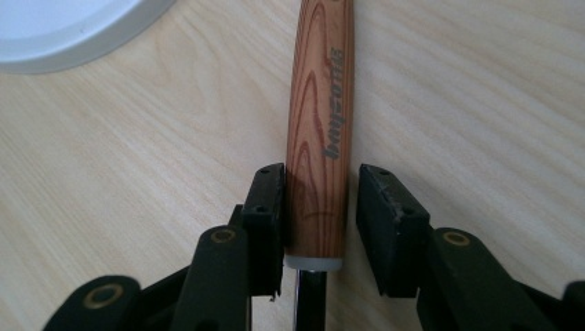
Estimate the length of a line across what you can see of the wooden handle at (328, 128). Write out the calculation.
Physical size ≈ 1.9 cm
Endpoints: (289, 126), (351, 130)
Size in pixels = √((351 - 289)² + (130 - 126)²) = 62 px
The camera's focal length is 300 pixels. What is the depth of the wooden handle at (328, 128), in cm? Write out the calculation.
Distance from the camera = focal length × physical size / size in pixels = 300 × 1.9 / 62 = 9.2 cm
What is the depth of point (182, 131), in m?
0.132
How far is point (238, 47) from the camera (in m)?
0.131
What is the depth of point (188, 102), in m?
0.133
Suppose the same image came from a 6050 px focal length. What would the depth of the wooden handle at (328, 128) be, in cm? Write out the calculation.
Distance from the camera = focal length × physical size / size in pixels = 6050 × 1.9 / 62 = 185.4 cm
